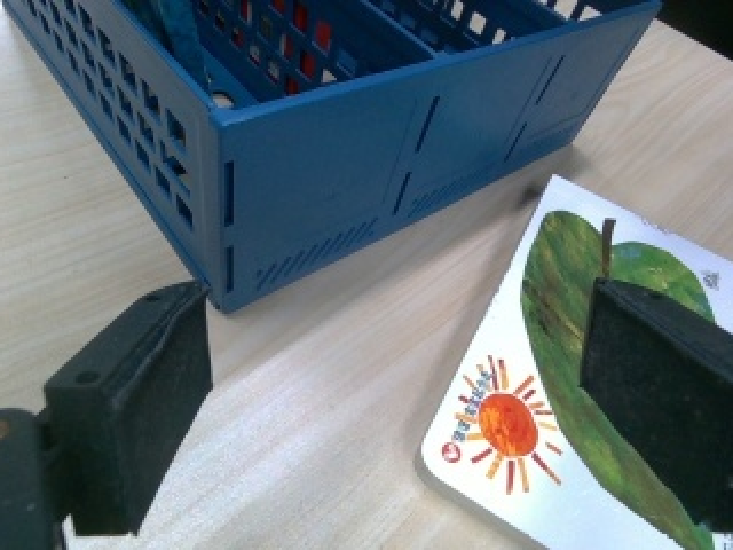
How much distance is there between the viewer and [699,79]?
0.434 metres

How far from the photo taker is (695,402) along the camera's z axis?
0.070 meters

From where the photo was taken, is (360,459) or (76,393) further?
(360,459)

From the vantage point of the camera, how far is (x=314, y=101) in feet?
0.453

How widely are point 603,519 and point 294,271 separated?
0.140m

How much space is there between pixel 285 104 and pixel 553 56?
5.46 inches

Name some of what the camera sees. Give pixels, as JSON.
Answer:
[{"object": "leaf book", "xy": [571, 379]}]

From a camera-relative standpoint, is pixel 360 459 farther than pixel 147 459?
Yes

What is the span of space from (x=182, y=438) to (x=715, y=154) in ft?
1.329

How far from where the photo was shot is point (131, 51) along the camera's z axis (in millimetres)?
151

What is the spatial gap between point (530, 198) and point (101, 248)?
0.218 metres

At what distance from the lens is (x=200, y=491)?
0.152 metres

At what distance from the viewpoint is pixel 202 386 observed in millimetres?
94

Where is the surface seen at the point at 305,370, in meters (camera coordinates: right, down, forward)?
(-0.023, 0.036, 0.186)

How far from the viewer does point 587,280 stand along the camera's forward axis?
0.749 ft

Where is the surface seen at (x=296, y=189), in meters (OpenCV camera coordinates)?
(-0.023, -0.028, 0.162)

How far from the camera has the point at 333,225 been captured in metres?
0.195

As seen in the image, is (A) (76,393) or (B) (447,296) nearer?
(A) (76,393)
